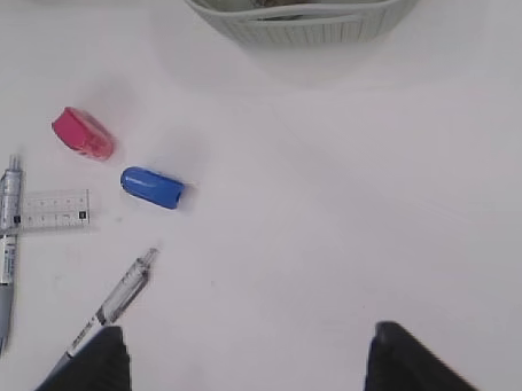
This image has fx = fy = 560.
**How long does the blue sharpener at (x=145, y=184) measure from end to end? Reply in plain English.**
I'd put the blue sharpener at (x=145, y=184) at 40 millimetres.

**Using depth, how far is the pink sharpener at (x=83, y=134) from the blue sharpener at (x=145, y=184)? Reply in plain English.**
approx 55 millimetres

**distance from camera to the pink sharpener at (x=83, y=134)? Reply in plain English.**
I'd estimate 377 millimetres.

